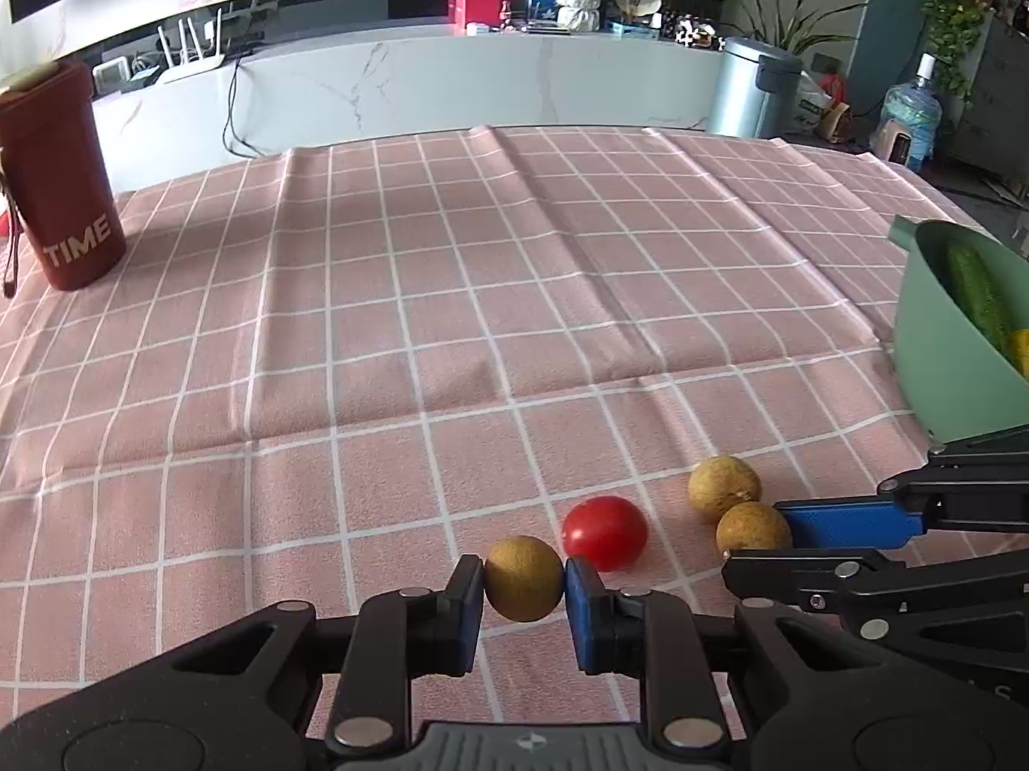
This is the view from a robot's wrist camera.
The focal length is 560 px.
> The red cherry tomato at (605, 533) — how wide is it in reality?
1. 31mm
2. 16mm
1
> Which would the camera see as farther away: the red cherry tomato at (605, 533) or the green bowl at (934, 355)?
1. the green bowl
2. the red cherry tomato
1
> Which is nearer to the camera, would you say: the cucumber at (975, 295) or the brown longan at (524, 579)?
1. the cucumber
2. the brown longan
2
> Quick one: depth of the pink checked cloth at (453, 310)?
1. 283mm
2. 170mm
1
